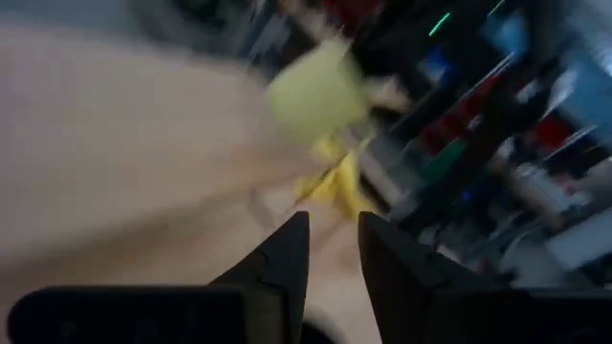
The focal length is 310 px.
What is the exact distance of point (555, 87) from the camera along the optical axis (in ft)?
1.505

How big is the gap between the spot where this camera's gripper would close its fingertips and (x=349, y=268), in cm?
48.0

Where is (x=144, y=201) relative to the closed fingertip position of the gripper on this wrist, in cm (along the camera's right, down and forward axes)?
(-12.4, -0.1, 10.6)

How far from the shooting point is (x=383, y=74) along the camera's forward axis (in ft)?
1.094

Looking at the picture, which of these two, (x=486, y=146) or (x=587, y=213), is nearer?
(x=486, y=146)

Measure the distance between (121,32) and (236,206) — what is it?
232.5 cm

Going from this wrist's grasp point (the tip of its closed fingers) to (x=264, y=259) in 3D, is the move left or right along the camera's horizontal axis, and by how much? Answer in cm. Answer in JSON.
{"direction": "left", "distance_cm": 2.0}

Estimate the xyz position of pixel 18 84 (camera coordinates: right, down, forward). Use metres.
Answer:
(-0.201, -0.063, 0.213)

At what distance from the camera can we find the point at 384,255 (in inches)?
3.07

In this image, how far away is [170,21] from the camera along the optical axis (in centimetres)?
271.4

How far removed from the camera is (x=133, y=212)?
20.4 centimetres

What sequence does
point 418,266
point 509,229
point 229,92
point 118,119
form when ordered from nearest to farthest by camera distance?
1. point 418,266
2. point 118,119
3. point 229,92
4. point 509,229

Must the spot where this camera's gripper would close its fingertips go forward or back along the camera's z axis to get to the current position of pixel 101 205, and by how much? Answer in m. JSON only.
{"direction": "forward", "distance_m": 0.084}

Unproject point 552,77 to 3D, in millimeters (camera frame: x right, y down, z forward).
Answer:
(354, -141, 444)

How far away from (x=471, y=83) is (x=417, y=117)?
2.590ft

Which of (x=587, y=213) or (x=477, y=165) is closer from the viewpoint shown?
(x=477, y=165)

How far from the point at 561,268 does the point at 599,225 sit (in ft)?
2.454

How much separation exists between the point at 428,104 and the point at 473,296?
4.647 m

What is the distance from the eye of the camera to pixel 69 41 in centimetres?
26.9

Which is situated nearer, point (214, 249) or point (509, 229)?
point (214, 249)

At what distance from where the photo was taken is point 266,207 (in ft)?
1.714

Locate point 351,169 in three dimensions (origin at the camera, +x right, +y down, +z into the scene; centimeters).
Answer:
(9.7, -1.2, 69.6)

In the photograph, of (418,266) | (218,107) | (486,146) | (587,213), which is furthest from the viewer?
(587,213)

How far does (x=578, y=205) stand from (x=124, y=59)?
3246 millimetres

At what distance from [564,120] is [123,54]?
478.5 cm

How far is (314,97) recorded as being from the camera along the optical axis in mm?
324

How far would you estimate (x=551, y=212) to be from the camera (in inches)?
83.03
